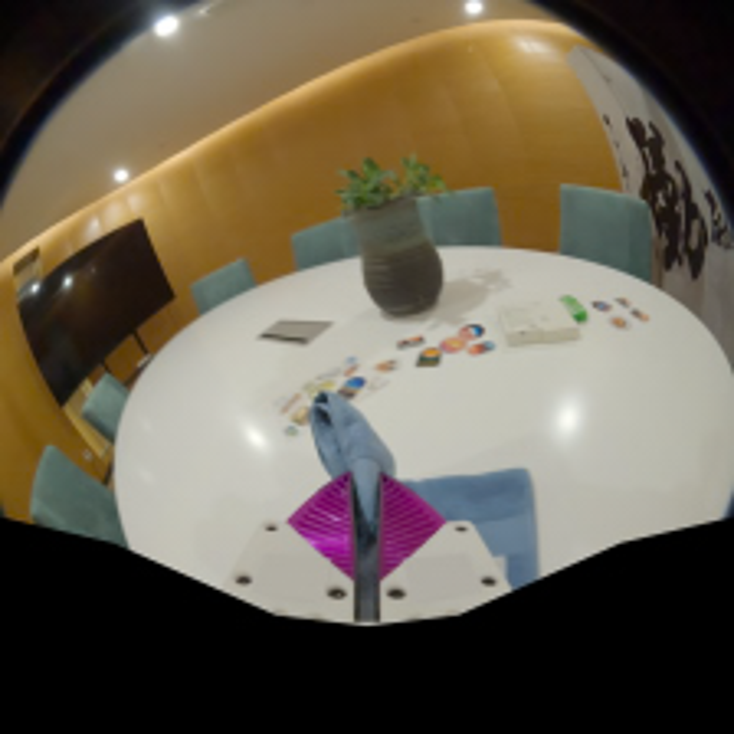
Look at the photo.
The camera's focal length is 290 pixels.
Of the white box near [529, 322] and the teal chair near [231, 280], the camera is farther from the teal chair.
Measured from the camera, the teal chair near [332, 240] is one hundred seventy-three centimetres away.
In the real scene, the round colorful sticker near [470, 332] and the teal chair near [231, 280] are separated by one hundred eighty-eight centimetres, point to point.
